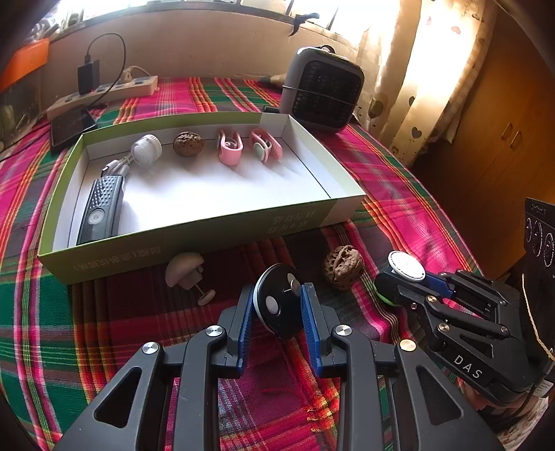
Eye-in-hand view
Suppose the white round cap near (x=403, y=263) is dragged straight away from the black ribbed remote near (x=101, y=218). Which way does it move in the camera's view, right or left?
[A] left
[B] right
B

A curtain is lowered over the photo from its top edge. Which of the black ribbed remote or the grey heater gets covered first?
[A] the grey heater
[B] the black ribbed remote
A

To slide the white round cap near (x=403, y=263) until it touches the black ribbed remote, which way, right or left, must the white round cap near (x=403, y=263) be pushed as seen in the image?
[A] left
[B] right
A

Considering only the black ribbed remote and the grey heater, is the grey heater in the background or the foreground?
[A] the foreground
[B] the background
B

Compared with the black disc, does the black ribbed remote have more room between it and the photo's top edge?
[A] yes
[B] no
B

